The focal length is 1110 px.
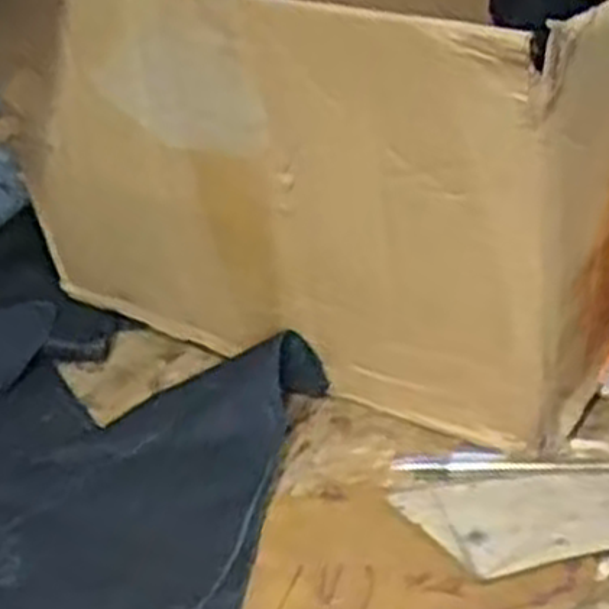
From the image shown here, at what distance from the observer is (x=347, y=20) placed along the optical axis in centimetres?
45.7

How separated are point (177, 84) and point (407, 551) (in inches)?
9.88

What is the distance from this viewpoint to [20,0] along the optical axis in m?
0.586

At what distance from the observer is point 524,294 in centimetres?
50.3

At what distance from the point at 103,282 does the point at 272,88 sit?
0.768 ft

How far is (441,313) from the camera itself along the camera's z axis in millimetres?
539

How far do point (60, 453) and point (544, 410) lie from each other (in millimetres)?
260

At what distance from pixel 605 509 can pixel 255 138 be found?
0.797 ft

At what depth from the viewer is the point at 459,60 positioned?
441 millimetres

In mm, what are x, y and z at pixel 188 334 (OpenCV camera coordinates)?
(-69, 18, 677)

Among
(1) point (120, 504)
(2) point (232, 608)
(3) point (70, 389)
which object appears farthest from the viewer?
(3) point (70, 389)

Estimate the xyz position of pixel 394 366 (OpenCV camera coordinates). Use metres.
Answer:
(0.047, 0.032, 0.581)

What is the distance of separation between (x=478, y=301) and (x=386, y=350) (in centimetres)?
7.4

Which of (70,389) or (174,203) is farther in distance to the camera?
(70,389)

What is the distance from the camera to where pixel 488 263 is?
19.77 inches

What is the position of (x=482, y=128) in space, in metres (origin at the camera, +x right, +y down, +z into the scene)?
(0.075, -0.074, 0.457)

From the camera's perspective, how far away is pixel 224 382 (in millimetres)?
609

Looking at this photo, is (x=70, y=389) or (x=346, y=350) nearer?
(x=346, y=350)

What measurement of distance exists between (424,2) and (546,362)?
37.5 cm

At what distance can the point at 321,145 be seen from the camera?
0.509 meters

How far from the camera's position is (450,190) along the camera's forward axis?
0.485 m

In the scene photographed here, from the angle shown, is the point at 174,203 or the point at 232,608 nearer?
the point at 232,608

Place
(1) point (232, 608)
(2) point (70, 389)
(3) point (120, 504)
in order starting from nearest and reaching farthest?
(1) point (232, 608)
(3) point (120, 504)
(2) point (70, 389)
